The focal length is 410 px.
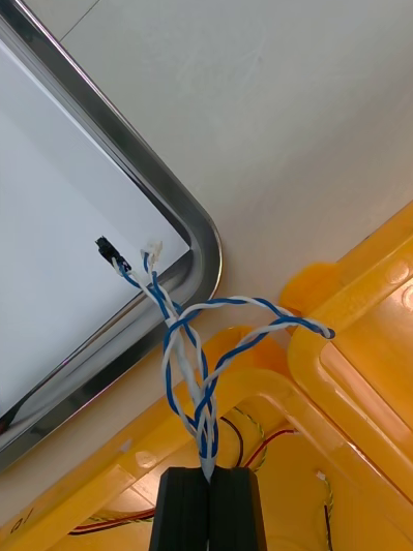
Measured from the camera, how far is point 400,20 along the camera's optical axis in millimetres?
203

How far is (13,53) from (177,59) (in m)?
0.081

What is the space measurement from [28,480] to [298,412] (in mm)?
213

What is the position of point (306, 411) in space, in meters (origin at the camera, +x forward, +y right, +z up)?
(0.192, 0.048, -0.065)

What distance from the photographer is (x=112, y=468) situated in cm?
20.1

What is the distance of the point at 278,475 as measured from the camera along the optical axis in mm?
284

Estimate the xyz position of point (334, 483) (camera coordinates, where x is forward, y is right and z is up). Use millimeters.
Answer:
(286, 92, -148)

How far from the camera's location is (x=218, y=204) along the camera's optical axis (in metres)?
0.231

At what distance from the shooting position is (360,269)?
18.2cm

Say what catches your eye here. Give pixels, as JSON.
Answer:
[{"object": "twisted cable", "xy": [202, 361]}]

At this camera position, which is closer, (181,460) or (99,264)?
(99,264)

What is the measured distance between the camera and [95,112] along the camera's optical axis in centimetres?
18.3

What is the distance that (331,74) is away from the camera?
21.0 cm

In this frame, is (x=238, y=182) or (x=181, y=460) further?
(x=181, y=460)

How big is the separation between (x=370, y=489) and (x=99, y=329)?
17.2 cm

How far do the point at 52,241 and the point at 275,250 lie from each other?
0.127 meters

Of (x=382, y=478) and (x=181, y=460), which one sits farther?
(x=181, y=460)

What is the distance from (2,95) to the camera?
208 mm
